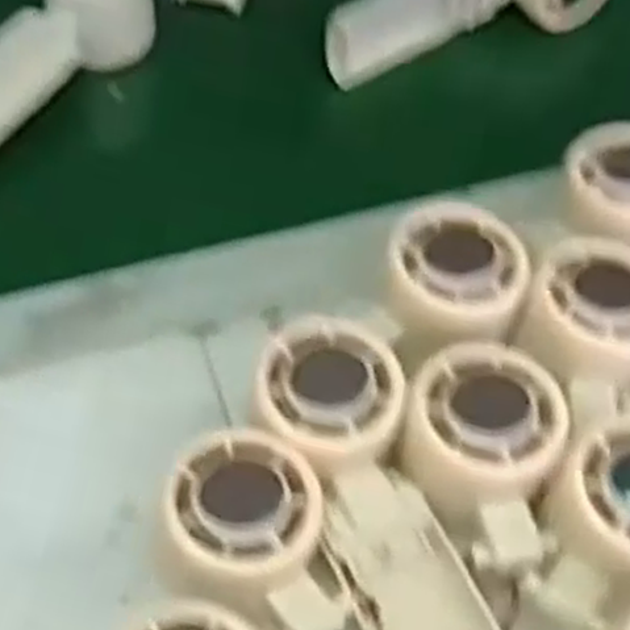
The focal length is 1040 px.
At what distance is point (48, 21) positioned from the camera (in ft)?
1.732

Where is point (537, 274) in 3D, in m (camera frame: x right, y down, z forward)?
(0.085, -0.015, 0.419)

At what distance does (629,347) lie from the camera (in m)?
0.410

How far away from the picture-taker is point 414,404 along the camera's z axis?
0.380 meters

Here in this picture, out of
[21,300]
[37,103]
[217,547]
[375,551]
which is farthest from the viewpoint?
[37,103]

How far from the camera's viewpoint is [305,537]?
0.347 metres

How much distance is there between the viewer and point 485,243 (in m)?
0.424

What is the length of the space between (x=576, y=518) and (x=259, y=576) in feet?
0.364

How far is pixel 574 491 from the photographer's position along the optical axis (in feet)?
1.210

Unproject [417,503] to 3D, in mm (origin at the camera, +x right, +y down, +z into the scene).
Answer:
(37, 68, 383)

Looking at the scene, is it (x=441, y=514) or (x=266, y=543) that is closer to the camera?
(x=266, y=543)

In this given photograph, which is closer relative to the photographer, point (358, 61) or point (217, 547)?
point (217, 547)

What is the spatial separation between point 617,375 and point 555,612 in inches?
3.80

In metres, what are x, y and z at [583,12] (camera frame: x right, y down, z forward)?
(0.144, -0.164, 0.599)

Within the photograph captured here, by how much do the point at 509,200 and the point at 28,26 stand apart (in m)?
0.253

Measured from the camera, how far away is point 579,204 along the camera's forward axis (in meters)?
0.459

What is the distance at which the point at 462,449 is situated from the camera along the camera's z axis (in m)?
0.373

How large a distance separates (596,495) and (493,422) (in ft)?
0.135

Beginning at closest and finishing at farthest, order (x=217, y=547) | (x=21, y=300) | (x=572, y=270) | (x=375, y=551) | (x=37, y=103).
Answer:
(x=217, y=547) < (x=375, y=551) < (x=572, y=270) < (x=21, y=300) < (x=37, y=103)

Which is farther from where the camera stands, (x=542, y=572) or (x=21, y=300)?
(x=21, y=300)

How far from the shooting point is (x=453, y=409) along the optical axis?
37.8 centimetres

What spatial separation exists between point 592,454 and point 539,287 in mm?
74

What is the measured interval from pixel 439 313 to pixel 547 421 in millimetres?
59
